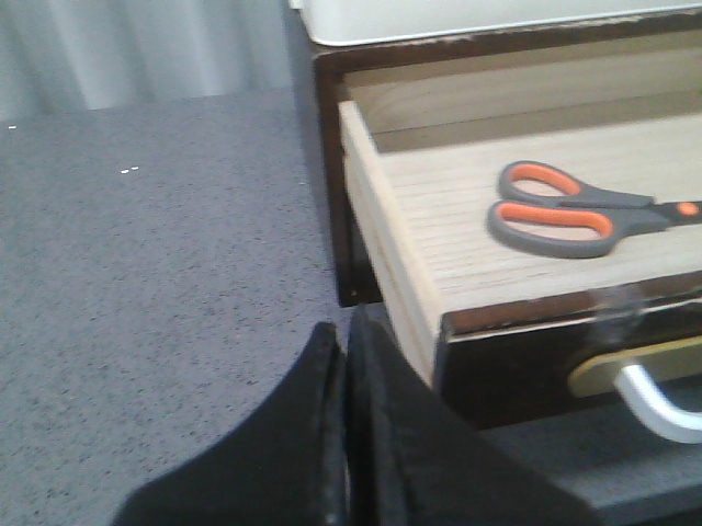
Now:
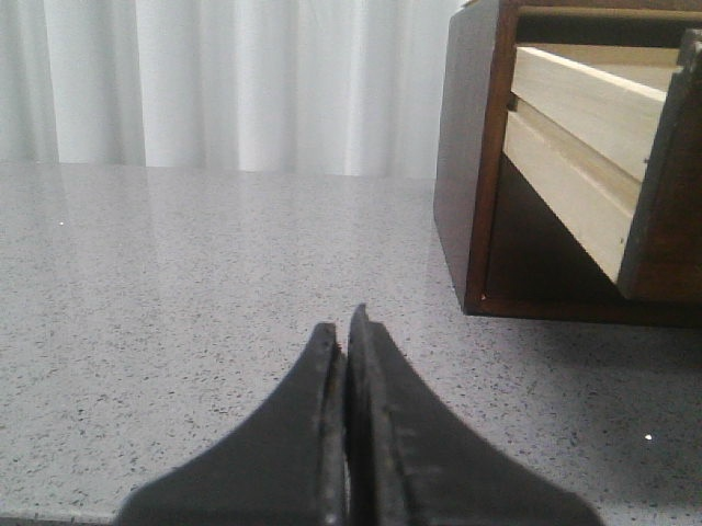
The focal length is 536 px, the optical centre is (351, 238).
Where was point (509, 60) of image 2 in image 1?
[333, 118]
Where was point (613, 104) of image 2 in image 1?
[403, 291]
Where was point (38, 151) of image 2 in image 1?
out of view
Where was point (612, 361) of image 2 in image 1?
hidden
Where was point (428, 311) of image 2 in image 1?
[306, 311]
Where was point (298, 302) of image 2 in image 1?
[191, 328]
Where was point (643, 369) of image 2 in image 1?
hidden
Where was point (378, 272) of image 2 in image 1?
[259, 263]
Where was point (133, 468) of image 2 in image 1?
out of view
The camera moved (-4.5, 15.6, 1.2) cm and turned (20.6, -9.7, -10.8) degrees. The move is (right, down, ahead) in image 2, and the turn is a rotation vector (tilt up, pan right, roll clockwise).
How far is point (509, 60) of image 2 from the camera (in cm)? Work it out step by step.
In image 1: (333, 118)
Lens distortion: small
Without the rotation = (333, 118) rotated by (-20.6, 9.7, 10.8) degrees = (429, 320)
Shift in y = 320 - 60 = 260 px
Pixels from centre = 320 - 238 = 82 px
Depth = (focal length · move down - pixels from centre · move ahead) / shift = (536 · 15.6 - 82 · 1.2) / 260 = (8361.6 - 98.4) / 260 = 8263.2 / 260 = 31.8 cm
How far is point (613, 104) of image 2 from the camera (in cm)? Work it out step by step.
In image 1: (403, 291)
Lens distortion: small
Without the rotation = (403, 291) rotated by (-20.6, 9.7, 10.8) degrees = (476, 527)
Shift in y = 527 - 104 = 423 px
Pixels from centre = 527 - 238 = 289 px
Depth = (focal length · move down - pixels from centre · move ahead) / shift = (536 · 15.6 - 289 · 1.2) / 423 = (8361.6 - 346.8) / 423 = 8014.8 / 423 = 18.9 cm
